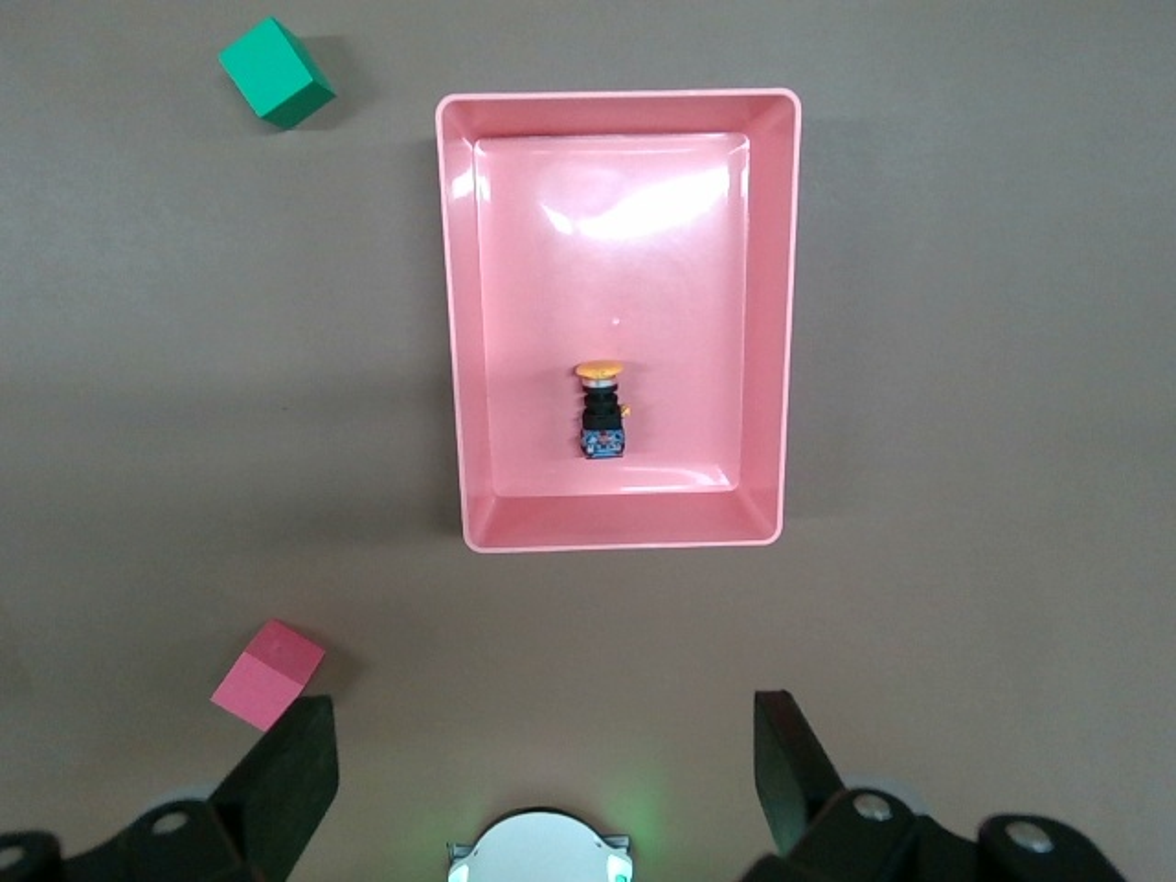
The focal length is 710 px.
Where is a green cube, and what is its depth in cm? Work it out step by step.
Location: (267, 63)
Edge pixels: (245, 98), (307, 52)
Size in pixels = sqrt((307 - 245)^2 + (98 - 52)^2) = 77 px
Real size: about 5.5 cm
Distance from the camera = focal length * real size / size in pixels = 710 * 5.5 / 77 = 50.7 cm
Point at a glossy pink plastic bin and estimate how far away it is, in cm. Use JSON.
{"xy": [621, 221], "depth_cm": 57.3}
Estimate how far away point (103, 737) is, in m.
0.688
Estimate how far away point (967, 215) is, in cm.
57.7
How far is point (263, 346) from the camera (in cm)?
59.5
